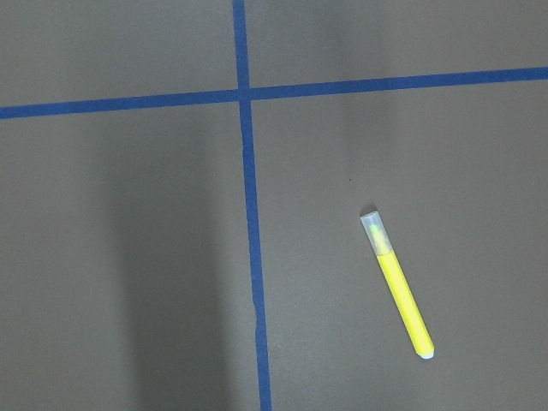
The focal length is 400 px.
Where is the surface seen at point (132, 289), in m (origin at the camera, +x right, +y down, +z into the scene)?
(-0.127, 0.077, 0.355)

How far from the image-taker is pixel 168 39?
1.110 feet

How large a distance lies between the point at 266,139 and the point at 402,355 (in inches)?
8.98

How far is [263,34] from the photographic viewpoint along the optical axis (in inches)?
13.26

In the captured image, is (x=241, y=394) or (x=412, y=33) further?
(x=241, y=394)

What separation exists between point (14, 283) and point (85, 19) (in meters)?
0.24

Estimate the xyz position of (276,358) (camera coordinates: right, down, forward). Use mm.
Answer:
(2, 139, 356)

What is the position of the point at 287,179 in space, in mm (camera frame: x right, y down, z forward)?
(11, -22, 345)

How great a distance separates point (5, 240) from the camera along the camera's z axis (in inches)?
13.92

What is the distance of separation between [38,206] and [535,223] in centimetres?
43.8

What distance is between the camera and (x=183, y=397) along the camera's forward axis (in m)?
0.36

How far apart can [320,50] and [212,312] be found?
0.812ft

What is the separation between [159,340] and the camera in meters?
0.36

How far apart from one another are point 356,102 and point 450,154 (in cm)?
9.3

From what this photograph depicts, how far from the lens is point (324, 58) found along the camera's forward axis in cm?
33.7

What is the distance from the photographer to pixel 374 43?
33.6 centimetres

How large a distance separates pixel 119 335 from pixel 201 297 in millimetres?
83

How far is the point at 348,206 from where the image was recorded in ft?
1.14

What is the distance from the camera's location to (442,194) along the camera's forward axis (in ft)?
1.13
